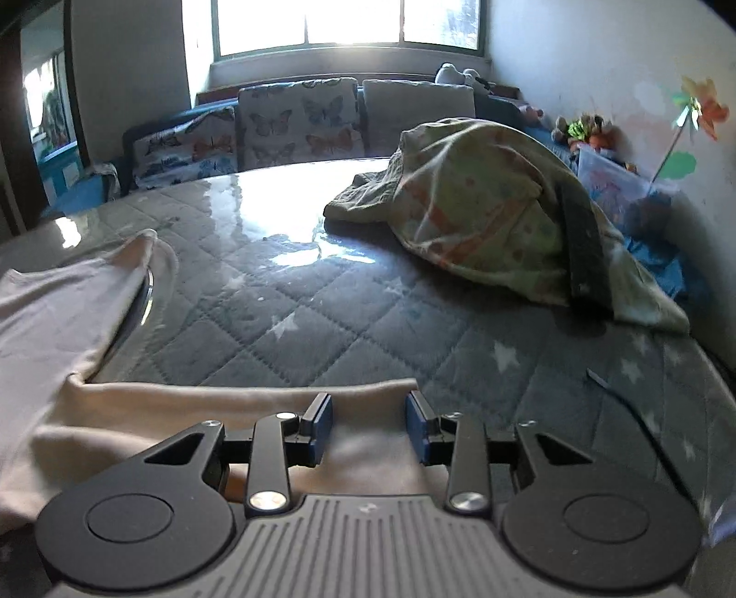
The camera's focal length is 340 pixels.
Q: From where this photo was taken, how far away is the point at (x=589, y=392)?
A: ~7 inches
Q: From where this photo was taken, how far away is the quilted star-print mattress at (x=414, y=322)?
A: ~9 inches
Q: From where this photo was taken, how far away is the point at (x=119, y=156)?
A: ~57 inches
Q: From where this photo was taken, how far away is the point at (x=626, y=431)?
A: ~6 inches
